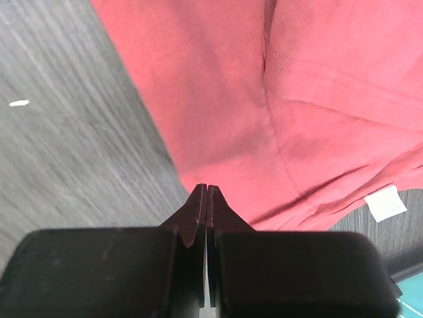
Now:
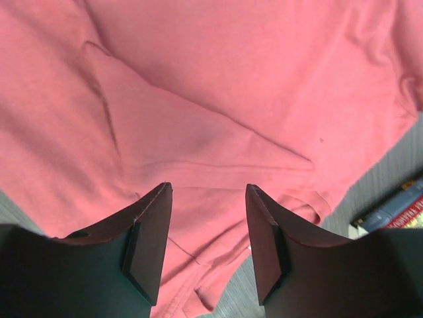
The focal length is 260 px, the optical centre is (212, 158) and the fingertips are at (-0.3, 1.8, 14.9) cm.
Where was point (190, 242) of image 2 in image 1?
[304, 178]
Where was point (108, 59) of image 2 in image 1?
out of view
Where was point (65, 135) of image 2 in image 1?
out of view
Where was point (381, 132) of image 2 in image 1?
out of view
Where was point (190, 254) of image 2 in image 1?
[300, 192]
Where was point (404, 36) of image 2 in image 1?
out of view
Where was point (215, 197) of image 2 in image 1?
[349, 128]
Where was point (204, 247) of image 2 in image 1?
[318, 187]
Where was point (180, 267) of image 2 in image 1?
[286, 205]
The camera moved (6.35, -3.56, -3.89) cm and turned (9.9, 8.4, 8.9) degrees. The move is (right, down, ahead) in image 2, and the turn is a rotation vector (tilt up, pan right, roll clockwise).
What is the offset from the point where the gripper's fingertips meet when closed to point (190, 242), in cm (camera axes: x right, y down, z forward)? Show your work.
Same point in image 1: (304, 178)
Lens distortion: small
Corrected for the turn = (304, 178) rotated by (-9.9, -8.4, -8.9) degrees = (270, 211)
Parallax in x = 270 - 190 = 80 px
Pixels from centre = 270 - 212 = 58 px
Depth = (focal length · move right - pixels from centre · move ahead) / parallax = (260 · 6.35 - 58 · (-3.89)) / 80 = (1651 - (-225.62)) / 80 = 1876.62 / 80 = 23.5 cm
Right of the camera = (x - centre x) · depth / focal length = (190 - 212) · 23.5 / 260 = -2.0 cm
Down from the camera = (y - centre y) · depth / focal length = (242 - 158) · 23.5 / 260 = 7.6 cm
Offset = (right, down, depth) - fingertips = (-2.0, 7.6, 23.5) - (-0.3, 1.8, 14.9) = (-1.7, 5.8, 8.6) cm
Between the fingers? no
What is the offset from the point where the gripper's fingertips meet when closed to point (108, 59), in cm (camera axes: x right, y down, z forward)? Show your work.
Same point in image 1: out of view, so can't triangulate
Depth by eye ≈ 15.2 cm
Right of the camera = (x - centre x) · depth / focal length = (108 - 212) · 15.2 / 260 = -6.1 cm
Down from the camera = (y - centre y) · depth / focal length = (59 - 158) · 15.2 / 260 = -5.8 cm
Offset = (right, down, depth) - fingertips = (-6.1, -5.8, 15.2) - (-0.3, 1.8, 14.9) = (-5.8, -7.6, 0.3) cm
Between the fingers? no
